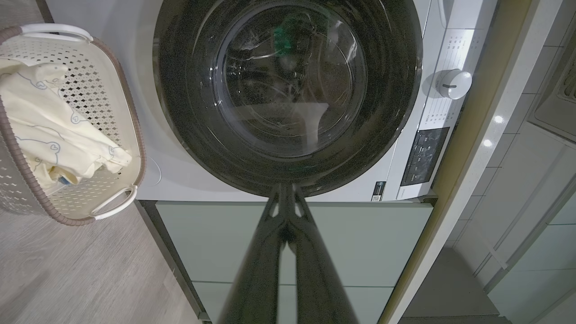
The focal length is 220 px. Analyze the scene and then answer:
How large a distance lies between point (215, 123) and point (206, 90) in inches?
2.64

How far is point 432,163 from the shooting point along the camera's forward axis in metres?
0.514

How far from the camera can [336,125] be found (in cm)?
47.0

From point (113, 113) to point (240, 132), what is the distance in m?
0.261

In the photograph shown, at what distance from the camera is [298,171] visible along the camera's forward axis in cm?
51.0

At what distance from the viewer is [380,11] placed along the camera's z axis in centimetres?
34.2

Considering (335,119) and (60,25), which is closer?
(60,25)

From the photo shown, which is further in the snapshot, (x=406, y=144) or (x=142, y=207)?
(x=142, y=207)

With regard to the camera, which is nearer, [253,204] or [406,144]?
[406,144]

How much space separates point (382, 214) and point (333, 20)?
476 millimetres

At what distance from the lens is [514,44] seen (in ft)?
1.076

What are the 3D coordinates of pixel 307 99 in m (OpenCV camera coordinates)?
(0.043, -0.118, 0.459)

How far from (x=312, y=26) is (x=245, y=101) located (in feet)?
0.643

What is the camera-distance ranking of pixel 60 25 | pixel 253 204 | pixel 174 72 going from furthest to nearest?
pixel 253 204 > pixel 174 72 > pixel 60 25

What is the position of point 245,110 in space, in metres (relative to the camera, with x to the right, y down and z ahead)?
(-0.092, -0.100, 0.487)

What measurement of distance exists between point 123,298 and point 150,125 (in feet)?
1.806

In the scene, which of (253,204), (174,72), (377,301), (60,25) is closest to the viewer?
(60,25)

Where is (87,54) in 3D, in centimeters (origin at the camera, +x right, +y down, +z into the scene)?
(-35.3, -18.1, 37.4)

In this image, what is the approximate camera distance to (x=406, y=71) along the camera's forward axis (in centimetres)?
37.6

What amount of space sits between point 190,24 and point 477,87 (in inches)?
21.19

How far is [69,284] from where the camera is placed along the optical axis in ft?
1.515

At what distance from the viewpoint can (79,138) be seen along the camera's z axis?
0.350m

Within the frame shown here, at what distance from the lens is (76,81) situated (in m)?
0.405
